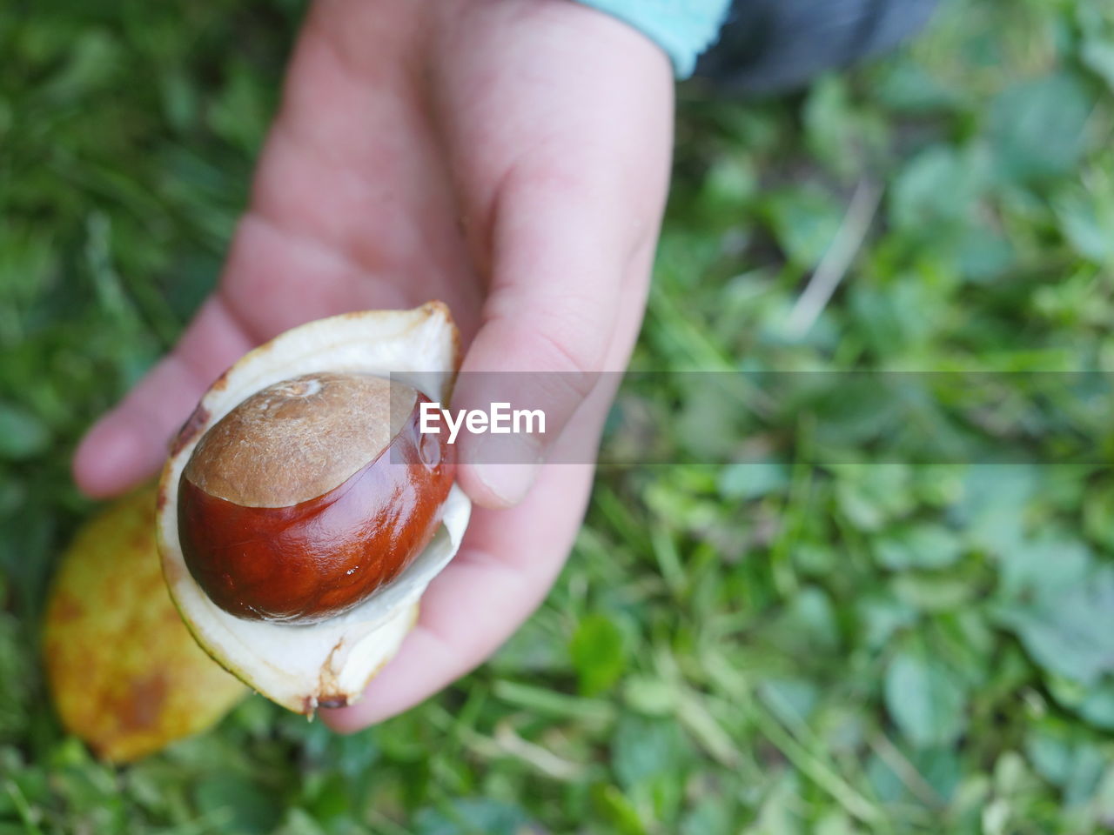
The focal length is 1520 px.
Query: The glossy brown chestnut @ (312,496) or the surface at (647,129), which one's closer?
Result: the glossy brown chestnut @ (312,496)
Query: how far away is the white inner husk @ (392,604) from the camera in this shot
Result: approx. 18.5 cm
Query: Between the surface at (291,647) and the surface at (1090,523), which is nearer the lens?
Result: the surface at (291,647)
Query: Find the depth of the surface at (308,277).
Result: approx. 22.8 cm
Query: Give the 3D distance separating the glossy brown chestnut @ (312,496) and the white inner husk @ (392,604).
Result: approx. 2.0 cm
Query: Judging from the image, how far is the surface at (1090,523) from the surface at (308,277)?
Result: approx. 13.5 cm
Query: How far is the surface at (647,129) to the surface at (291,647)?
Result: approx. 8.2 cm
